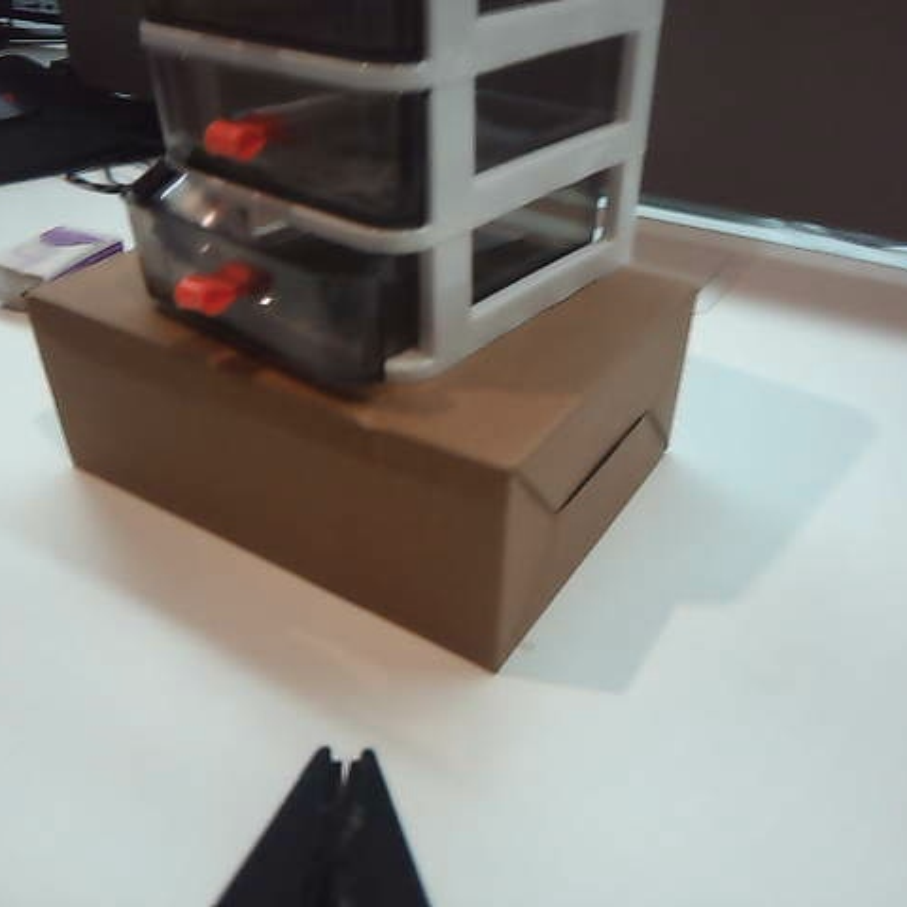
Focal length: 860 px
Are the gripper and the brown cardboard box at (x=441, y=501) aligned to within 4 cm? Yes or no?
No
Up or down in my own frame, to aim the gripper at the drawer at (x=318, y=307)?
Down
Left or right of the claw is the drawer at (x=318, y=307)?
Left
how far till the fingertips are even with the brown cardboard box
16.8 cm
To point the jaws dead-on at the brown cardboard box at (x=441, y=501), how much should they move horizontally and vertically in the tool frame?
Right 1.0 cm / down 7.9 cm
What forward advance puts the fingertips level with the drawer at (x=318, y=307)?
19.5 cm
